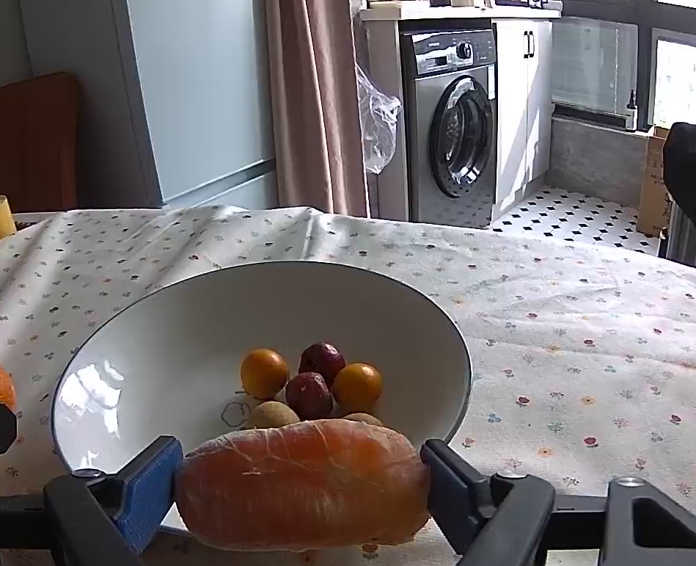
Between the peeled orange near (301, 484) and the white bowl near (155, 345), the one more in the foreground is the peeled orange.
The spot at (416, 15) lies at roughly 150.2 centimeters from the camera.
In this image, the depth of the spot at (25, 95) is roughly 105.7 centimeters.
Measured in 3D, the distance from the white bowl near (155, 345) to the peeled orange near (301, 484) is 21.3 centimeters.
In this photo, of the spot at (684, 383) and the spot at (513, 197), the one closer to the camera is the spot at (684, 383).
